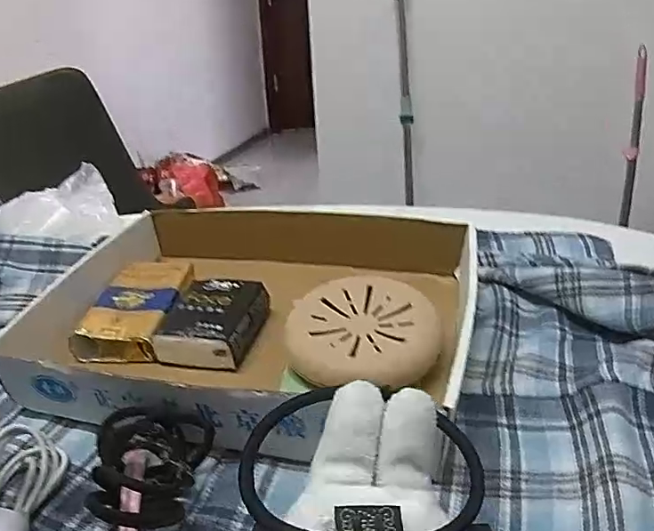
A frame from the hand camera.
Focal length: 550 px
How far away from the viewer does point <546, 451> sit? Answer in metres. Answer in a sentence.
Point <546, 451> sits about 0.22 meters away.
depth of point <552, 187>
Answer in metres. Tell me briefly.
Estimated at 1.35 meters.
Please report the distance between the lens and point <509, 288>. Answer in metres. Tell me briefly.
Estimated at 0.35 meters.
From where this photo was taken, how far away is point <59, 32>? Answer in metres. Answer in a sentence.
That's 2.08 meters.
Depth to point <299, 487>, please. Answer in metres. Tell me briefly.
Approximately 0.21 meters.
